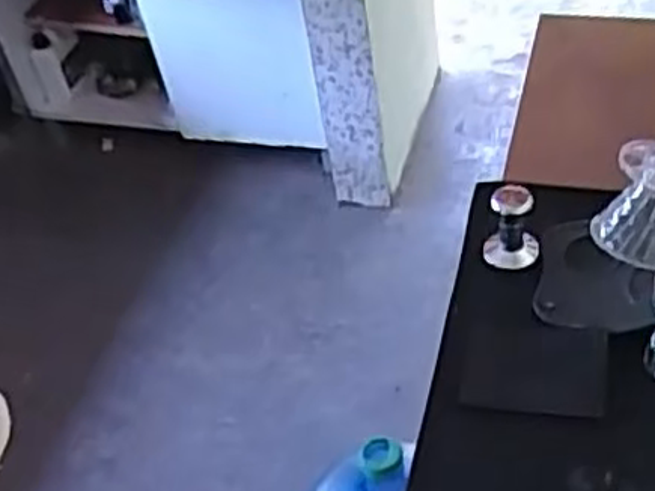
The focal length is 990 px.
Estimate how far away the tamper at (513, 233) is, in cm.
101.9
